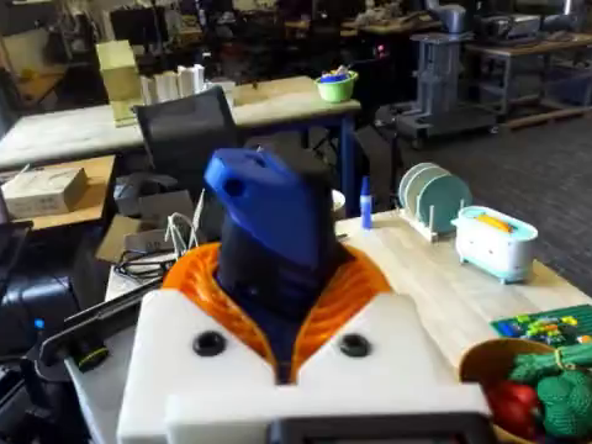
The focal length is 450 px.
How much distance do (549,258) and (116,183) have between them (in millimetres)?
2098

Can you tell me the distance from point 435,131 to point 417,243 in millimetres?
3191

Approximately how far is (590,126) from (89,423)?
15.258 feet

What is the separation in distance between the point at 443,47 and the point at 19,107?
338.2 cm

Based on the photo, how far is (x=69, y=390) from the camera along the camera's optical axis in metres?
0.310

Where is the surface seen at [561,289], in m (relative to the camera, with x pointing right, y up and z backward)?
(0.430, -0.109, -0.751)

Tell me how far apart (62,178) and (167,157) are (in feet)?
2.079

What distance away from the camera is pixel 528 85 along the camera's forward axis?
4.564m

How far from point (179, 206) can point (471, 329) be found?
35.98 inches

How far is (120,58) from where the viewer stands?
2.344 m

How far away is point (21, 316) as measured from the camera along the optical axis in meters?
1.301

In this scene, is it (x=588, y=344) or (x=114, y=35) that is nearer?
(x=588, y=344)

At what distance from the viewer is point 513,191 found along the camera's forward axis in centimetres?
300.3

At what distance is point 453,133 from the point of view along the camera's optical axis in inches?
157.17

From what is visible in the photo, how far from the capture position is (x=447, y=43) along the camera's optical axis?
389.4 centimetres

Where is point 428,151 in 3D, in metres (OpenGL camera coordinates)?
(1.080, 0.582, -3.733)

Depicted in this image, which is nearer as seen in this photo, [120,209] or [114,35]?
[120,209]

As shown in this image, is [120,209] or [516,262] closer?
[516,262]

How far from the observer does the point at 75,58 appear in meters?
3.773

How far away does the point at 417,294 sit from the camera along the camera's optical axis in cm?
76.1

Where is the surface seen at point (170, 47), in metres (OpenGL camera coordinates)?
(-1.160, 1.618, -4.101)

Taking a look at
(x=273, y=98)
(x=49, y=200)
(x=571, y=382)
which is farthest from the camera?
(x=273, y=98)

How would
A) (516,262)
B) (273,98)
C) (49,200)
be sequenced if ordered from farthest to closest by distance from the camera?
(273,98) > (49,200) > (516,262)
